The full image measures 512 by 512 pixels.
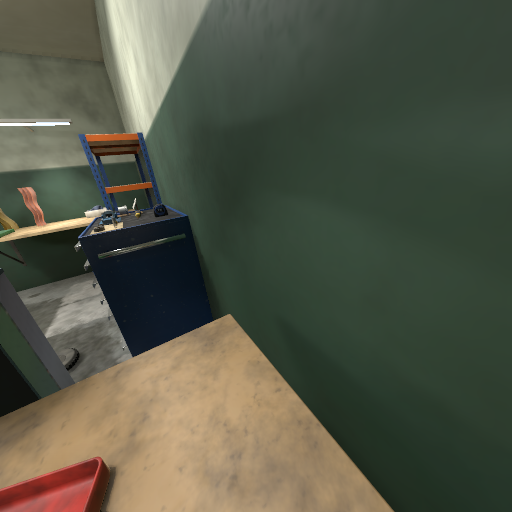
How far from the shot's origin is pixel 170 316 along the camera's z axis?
1.165m

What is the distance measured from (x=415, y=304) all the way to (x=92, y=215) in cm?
354.3

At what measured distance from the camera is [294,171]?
1.095 feet

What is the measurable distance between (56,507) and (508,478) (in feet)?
1.510

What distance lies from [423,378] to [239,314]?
62.7 cm

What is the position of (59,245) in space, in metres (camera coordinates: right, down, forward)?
(-2.715, -0.145, 2.896)

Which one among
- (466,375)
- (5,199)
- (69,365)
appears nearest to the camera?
(466,375)

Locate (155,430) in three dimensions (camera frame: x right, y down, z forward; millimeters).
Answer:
(-135, 234, 281)

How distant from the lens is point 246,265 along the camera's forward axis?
2.009 ft

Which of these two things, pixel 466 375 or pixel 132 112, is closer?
pixel 466 375

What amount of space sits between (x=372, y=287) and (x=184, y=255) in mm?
993

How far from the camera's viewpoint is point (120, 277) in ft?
3.228

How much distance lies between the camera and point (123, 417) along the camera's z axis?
302mm

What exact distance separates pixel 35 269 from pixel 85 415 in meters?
3.721

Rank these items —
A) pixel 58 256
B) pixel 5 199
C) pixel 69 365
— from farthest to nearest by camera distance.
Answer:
pixel 58 256 → pixel 5 199 → pixel 69 365

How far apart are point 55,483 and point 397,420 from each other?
43.1 centimetres

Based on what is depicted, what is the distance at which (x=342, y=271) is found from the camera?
0.309 meters

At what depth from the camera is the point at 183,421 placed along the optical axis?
0.288 m

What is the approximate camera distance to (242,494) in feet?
0.709

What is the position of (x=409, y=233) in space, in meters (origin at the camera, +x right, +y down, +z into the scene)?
(0.159, -0.023, 0.217)

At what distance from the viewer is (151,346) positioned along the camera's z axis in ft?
3.791

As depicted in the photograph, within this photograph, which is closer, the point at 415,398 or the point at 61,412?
the point at 415,398

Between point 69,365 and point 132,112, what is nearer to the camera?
point 69,365
